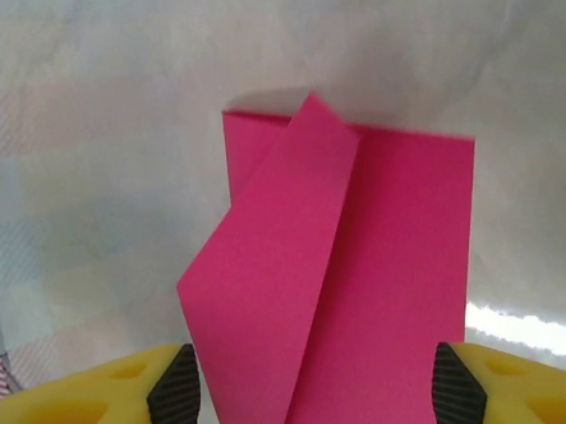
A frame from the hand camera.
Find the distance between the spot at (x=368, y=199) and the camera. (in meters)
Somewhere near 0.142 m.
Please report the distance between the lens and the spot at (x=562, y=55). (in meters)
Close to 0.094 m.
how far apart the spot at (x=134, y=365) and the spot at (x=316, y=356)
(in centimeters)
That's roughly 10.5 cm.
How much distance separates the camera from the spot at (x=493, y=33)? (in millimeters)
Estimated at 103 mm.
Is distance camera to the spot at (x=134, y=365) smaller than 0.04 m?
No
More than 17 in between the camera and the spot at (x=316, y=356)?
No
